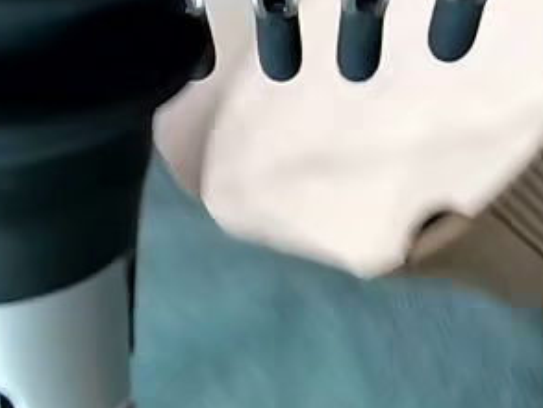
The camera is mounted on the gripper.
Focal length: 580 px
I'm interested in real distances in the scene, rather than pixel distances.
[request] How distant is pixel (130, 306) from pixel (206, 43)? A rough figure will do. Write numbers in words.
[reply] Three centimetres
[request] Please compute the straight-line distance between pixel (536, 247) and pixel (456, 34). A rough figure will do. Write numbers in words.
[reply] Forty-three centimetres
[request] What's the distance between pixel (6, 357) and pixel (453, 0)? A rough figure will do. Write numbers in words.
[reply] Fifteen centimetres
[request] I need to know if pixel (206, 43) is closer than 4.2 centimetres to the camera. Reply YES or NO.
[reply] NO
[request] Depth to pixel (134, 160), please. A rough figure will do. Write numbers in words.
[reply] Seven centimetres
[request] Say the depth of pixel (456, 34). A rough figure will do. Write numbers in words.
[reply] Eighteen centimetres
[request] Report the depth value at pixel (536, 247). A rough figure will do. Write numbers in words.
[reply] Fifty-six centimetres
